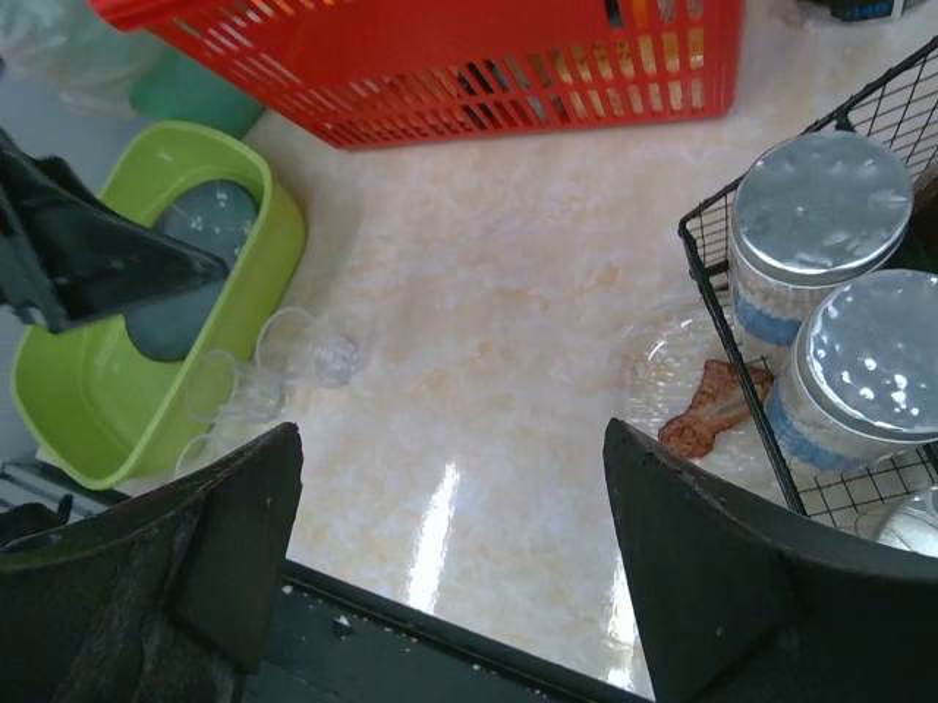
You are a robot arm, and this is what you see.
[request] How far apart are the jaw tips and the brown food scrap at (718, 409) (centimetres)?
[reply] 27.3cm.
